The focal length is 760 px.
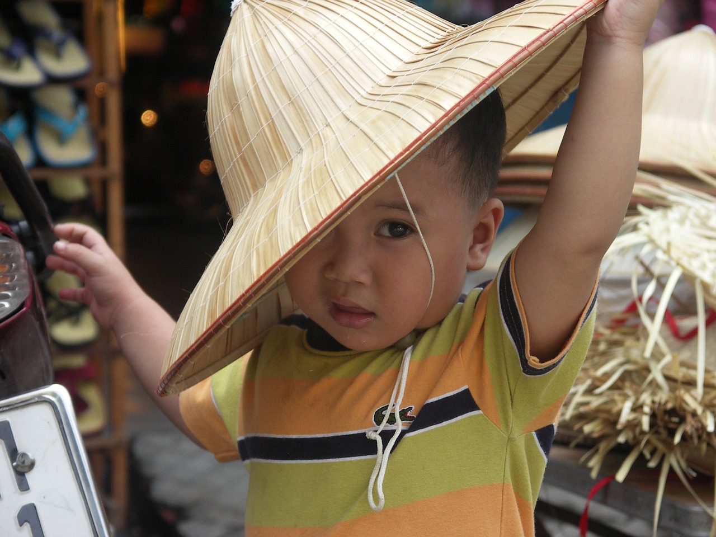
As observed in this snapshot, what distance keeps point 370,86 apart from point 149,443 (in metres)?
2.95

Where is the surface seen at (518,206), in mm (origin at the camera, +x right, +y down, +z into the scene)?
(444, -171, 2107)

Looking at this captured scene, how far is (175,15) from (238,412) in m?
9.33

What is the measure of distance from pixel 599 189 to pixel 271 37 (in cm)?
45

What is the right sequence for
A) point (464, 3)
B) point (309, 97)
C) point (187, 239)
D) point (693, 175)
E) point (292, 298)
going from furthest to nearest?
point (187, 239) > point (464, 3) > point (693, 175) > point (292, 298) > point (309, 97)

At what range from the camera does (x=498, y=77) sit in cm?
75

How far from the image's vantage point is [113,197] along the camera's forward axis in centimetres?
249

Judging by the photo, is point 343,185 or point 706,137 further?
point 706,137

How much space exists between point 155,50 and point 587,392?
29.8 ft

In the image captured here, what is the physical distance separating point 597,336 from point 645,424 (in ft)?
1.15

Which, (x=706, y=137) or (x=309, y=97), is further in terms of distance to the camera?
(x=706, y=137)

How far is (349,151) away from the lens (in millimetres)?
816

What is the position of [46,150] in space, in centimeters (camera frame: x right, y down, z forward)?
(-98, -37, 240)

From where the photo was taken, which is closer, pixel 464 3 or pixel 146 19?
pixel 464 3

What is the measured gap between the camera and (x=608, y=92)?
0.85 meters

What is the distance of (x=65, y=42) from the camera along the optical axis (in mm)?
2412

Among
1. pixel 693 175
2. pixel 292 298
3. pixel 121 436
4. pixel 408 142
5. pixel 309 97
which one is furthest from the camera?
pixel 121 436

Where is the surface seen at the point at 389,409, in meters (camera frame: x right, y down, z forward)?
(0.04, 0.19, 1.02)

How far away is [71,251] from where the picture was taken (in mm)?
1365

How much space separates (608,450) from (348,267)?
913 millimetres

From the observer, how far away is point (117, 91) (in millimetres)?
2482

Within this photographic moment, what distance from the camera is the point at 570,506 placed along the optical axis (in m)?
2.52

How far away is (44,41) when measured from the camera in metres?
2.38
